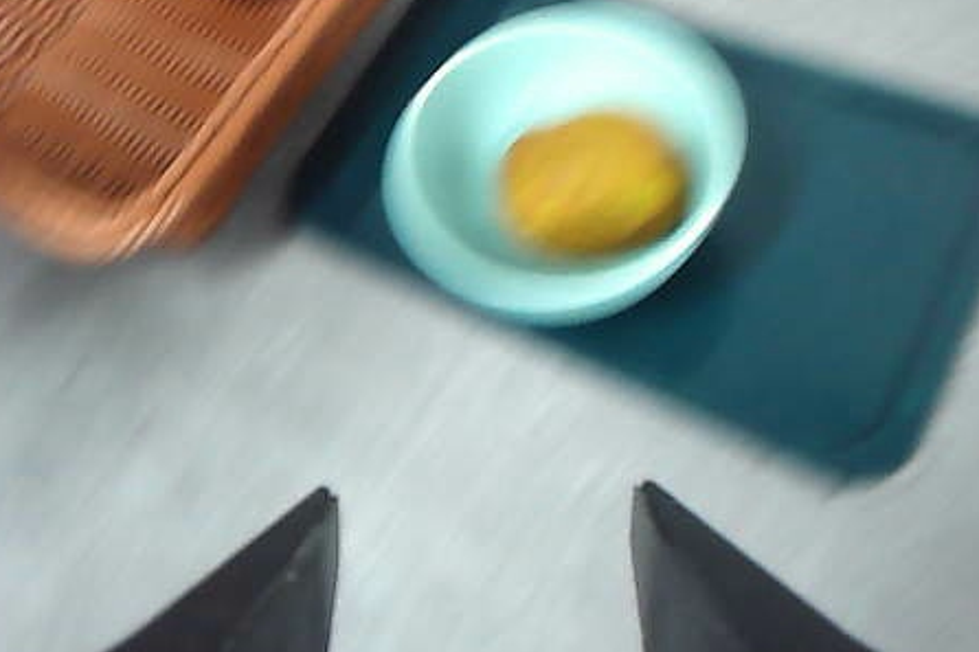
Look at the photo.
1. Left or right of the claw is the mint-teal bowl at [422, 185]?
The mint-teal bowl at [422, 185]? left.
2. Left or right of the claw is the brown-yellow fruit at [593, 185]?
The brown-yellow fruit at [593, 185]? right.
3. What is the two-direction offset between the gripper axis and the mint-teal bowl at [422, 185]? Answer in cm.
Shift 2.2 centimetres left and 2.7 centimetres down.
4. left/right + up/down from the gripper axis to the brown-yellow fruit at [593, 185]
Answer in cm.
It's 3.9 centimetres right and 2.3 centimetres down.
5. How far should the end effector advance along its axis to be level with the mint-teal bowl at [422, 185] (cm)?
Approx. 24.9 centimetres.
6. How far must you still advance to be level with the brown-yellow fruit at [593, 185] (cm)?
23.2 centimetres ahead.
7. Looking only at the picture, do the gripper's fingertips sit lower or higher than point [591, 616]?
In the picture, the gripper's fingertips appear higher than point [591, 616].
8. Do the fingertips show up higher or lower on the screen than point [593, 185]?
The fingertips are lower in the image.
